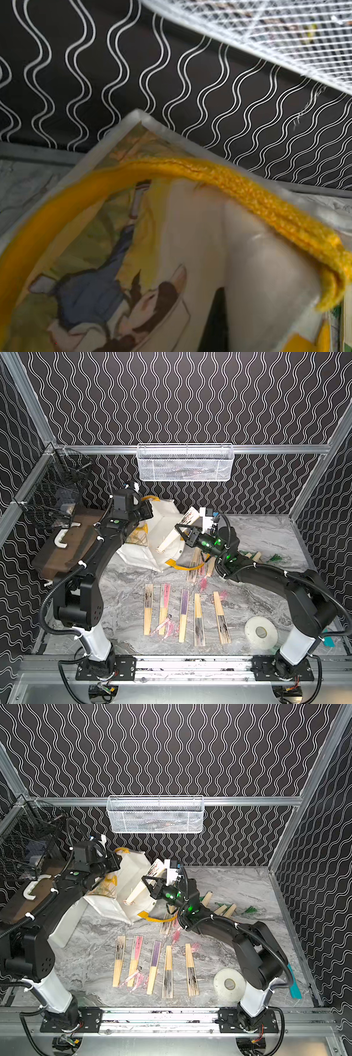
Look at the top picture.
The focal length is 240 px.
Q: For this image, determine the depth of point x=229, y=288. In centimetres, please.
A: 8.0 cm
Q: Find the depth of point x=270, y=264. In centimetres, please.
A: 7.7 cm
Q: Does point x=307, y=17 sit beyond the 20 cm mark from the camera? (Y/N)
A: N
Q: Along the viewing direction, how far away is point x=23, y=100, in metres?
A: 0.362 m
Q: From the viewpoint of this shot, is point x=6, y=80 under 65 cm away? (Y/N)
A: Y
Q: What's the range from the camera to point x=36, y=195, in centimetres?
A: 37.5 cm
